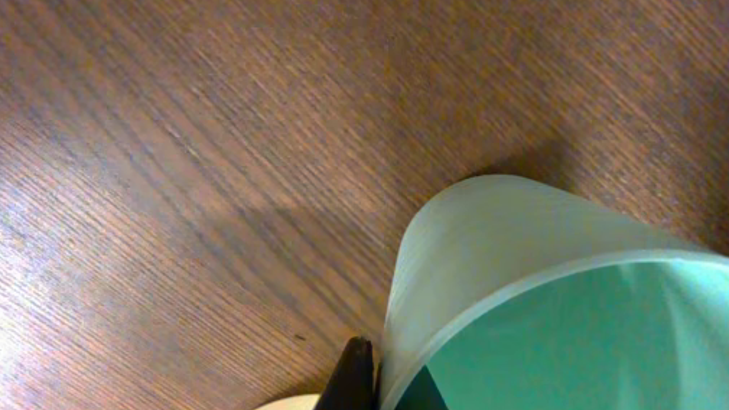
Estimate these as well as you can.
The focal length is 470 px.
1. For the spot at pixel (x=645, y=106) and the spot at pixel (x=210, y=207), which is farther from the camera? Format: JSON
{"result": "spot at pixel (x=210, y=207)"}
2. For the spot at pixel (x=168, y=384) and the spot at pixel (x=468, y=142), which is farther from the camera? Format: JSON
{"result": "spot at pixel (x=168, y=384)"}
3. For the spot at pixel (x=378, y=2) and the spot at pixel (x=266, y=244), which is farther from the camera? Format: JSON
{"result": "spot at pixel (x=266, y=244)"}
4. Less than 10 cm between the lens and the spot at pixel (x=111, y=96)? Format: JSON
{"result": false}
